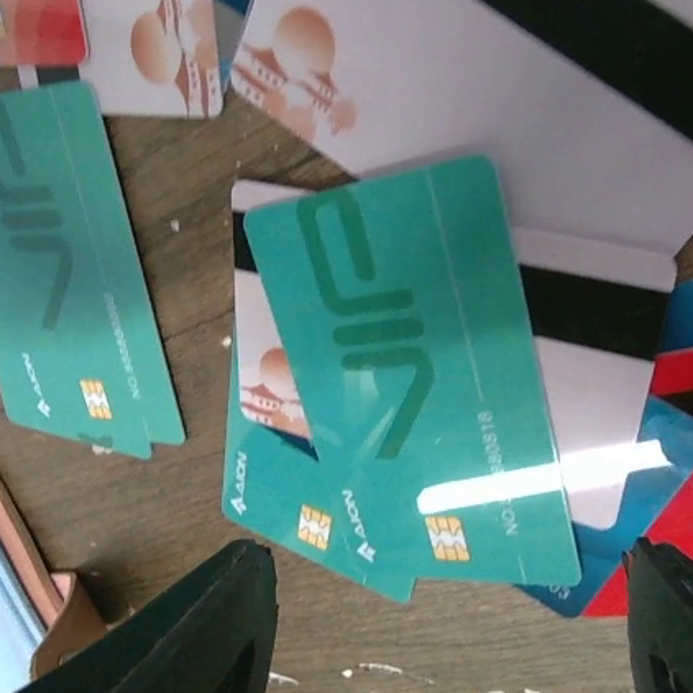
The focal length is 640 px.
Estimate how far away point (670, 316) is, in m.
0.105
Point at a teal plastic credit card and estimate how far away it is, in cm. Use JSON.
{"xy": [20, 161], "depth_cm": 14.7}
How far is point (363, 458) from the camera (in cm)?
13.8
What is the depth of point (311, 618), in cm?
16.7
